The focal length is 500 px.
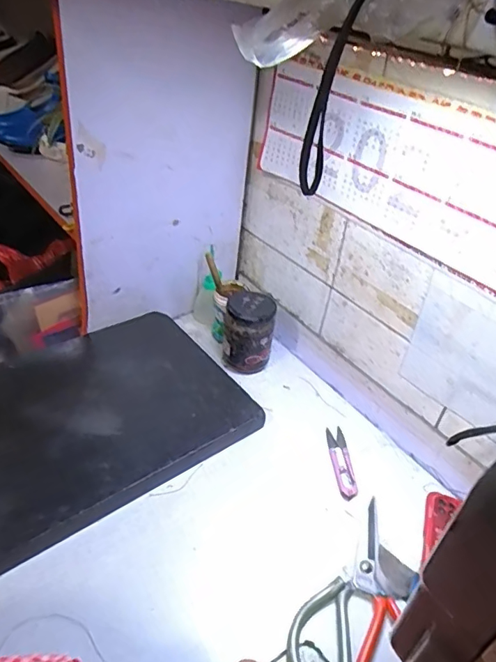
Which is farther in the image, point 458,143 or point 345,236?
point 345,236

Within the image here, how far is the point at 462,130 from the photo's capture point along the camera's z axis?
1.511 feet

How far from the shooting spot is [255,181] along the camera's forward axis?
0.707 metres

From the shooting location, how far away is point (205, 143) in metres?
0.646

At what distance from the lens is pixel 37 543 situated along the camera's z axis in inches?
18.03

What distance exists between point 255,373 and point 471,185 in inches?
14.33

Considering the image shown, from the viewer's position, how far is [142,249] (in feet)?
2.210

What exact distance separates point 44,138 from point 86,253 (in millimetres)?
270

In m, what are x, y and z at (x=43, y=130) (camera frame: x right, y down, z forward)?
(-0.304, -0.298, 0.745)

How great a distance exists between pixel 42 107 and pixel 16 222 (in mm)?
289

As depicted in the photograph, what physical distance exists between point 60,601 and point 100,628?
46 mm

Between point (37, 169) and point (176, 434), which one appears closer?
point (176, 434)

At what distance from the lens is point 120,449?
54.0 centimetres

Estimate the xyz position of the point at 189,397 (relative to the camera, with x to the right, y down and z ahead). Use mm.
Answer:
(-72, 82, 618)

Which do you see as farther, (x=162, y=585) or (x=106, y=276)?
(x=106, y=276)

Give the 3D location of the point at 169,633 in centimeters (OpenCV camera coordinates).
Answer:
(-6.6, 25.4, 42.1)

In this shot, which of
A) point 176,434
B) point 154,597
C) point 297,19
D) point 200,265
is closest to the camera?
point 297,19

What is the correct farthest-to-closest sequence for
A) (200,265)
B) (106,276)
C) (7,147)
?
(7,147), (200,265), (106,276)

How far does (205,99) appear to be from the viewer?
610 mm

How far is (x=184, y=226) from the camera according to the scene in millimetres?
695

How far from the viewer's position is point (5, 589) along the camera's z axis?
44.4cm

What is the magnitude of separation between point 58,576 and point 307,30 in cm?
47.5
